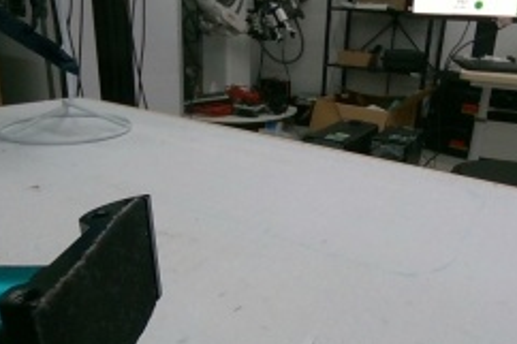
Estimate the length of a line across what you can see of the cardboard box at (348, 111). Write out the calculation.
Actual size ≈ 61.8 cm
Endpoints: (312, 114), (416, 108)
Size in pixels = √((416 - 312)² + (114 - 108)²) = 104 px
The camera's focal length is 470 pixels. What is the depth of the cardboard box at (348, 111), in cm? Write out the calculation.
Distance from the camera = focal length · actual size / size in pixels = 470 · 61.8 / 104 = 279.3 cm
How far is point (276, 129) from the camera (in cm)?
304.2
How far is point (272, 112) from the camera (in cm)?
317.4
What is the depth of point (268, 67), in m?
3.725
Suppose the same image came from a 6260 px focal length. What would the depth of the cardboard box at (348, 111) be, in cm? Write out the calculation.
Distance from the camera = focal length · actual size / size in pixels = 6260 · 61.8 / 104 = 3719.9 cm
